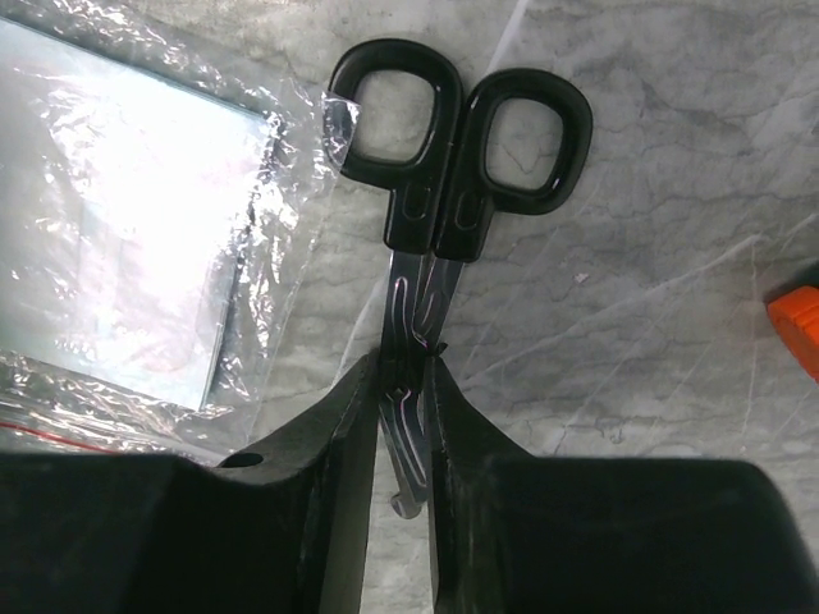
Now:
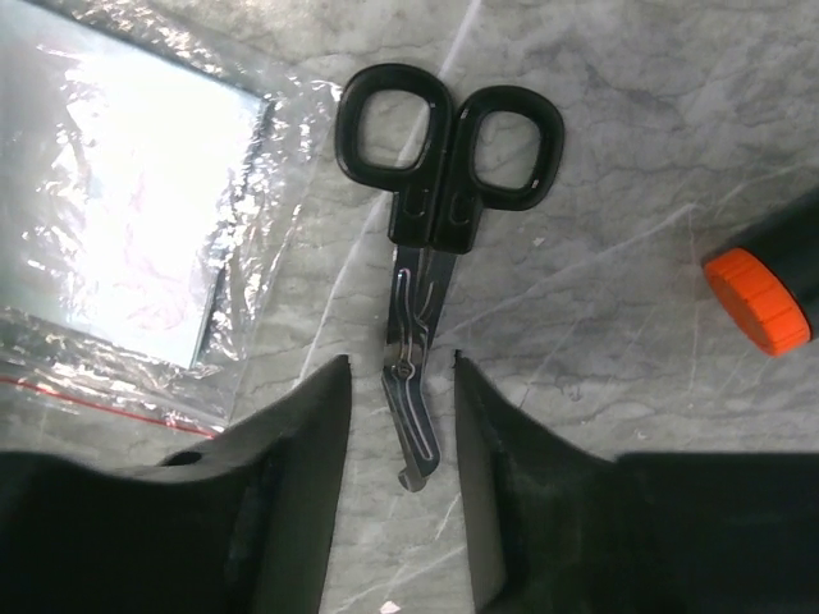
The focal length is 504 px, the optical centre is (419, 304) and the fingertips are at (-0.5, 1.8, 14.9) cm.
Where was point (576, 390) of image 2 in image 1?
[618, 433]
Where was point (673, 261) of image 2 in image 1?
[732, 297]
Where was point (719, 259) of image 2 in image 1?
[785, 297]
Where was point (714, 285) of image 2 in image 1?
[778, 325]
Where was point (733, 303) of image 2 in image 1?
[797, 341]
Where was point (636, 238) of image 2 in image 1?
[691, 273]
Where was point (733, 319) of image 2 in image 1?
[796, 358]
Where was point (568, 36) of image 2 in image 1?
[623, 51]
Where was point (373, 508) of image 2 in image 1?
[395, 551]
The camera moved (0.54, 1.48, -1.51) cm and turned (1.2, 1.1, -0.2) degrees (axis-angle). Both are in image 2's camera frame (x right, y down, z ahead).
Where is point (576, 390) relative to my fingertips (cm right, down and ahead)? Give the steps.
In image 1: (618, 433)
Lens distortion: small
Without the rotation = (618, 433) rotated by (-1.2, -1.1, 0.2) degrees = (608, 444)
Disparity in y = 444 - 390 = 54 px
Pixels from centre = 444 - 304 = 140 px
Depth = (focal length × move down - pixels from centre × move ahead) / disparity = (504 × 1.48 - 140 × (-1.51)) / 54 = (745.92 - (-211.4)) / 54 = 957.32 / 54 = 17.7 cm
Right of the camera = (x - centre x) × depth / focal length = (576 - 419) × 17.7 / 504 = 5.5 cm
Down from the camera = (y - centre y) × depth / focal length = (390 - 304) × 17.7 / 504 = 3.0 cm
Offset = (right, down, depth) - fingertips = (5.5, 3.0, 17.7) - (-0.5, 1.8, 14.9) = (6.0, 1.2, 2.8) cm
Would the fingertips close on that exact spot? no
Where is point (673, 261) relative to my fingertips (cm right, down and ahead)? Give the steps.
In image 1: (732, 297)
Lens distortion: small
Without the rotation = (732, 297) rotated by (-1.2, -1.1, 0.2) degrees = (719, 309)
Disparity in y = 309 - 261 = 48 px
Pixels from centre = 309 - 304 = 5 px
Depth = (focal length × move down - pixels from centre × move ahead) / disparity = (504 × 1.48 - 5 × (-1.51)) / 48 = (745.92 - (-7.55)) / 48 = 753.47 / 48 = 15.7 cm
Right of the camera = (x - centre x) × depth / focal length = (673 - 419) × 15.7 / 504 = 7.9 cm
Down from the camera = (y - centre y) × depth / focal length = (261 - 304) × 15.7 / 504 = -1.3 cm
Offset = (right, down, depth) - fingertips = (7.9, -1.3, 15.7) - (-0.5, 1.8, 14.9) = (8.4, -3.1, 0.8) cm
Would the fingertips close on that exact spot? no
